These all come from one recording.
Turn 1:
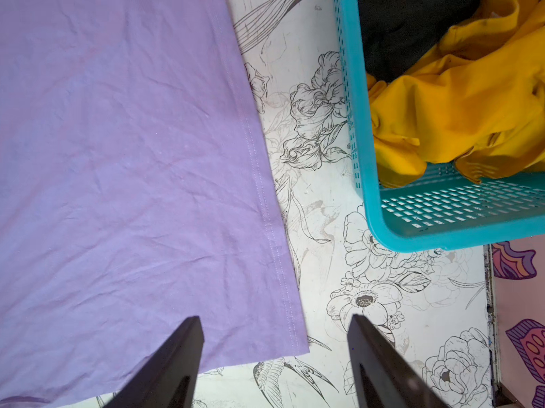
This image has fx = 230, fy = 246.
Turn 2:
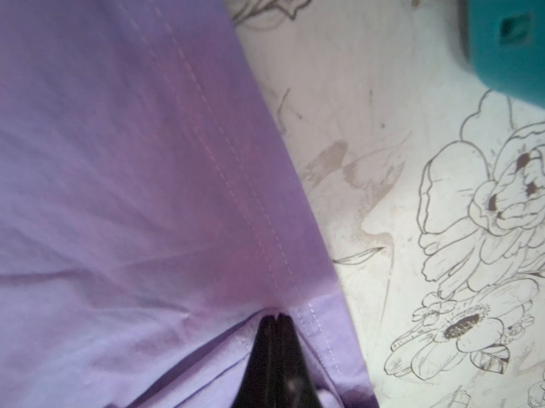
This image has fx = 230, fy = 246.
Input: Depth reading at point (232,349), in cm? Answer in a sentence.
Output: The distance from the camera to point (232,349) comes out to 10.3 centimeters.
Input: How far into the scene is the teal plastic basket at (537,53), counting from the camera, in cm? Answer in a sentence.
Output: The estimated depth of the teal plastic basket at (537,53) from the camera is 5.1 centimeters.
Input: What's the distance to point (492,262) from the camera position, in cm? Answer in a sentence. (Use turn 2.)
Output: Point (492,262) is at a depth of 11.7 centimeters.
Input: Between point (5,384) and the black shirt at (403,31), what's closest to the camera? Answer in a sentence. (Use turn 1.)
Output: Of point (5,384) and the black shirt at (403,31), the one in front from the camera's view is the black shirt at (403,31).
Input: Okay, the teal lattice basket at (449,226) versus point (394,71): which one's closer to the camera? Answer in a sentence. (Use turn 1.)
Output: Of the teal lattice basket at (449,226) and point (394,71), the camera is closer to the teal lattice basket at (449,226).
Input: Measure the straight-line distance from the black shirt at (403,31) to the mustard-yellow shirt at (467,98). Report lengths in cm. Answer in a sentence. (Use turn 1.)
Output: Measured in 3D, the distance from the black shirt at (403,31) to the mustard-yellow shirt at (467,98) is 8.2 centimeters.
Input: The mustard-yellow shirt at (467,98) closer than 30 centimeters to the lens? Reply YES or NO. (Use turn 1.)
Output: YES.
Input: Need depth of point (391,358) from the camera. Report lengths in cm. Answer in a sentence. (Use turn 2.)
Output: Looking through the camera, point (391,358) is about 13.2 centimeters away.
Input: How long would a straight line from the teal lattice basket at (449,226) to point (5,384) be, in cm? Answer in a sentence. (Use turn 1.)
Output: As the crow flies, the teal lattice basket at (449,226) to point (5,384) is 51.0 centimeters.
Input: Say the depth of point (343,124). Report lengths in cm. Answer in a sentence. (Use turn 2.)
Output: From the look of it, point (343,124) is 7.5 centimeters from the camera.
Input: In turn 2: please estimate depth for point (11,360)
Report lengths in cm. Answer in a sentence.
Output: Point (11,360) appears at a camera distance of 8.1 centimeters.
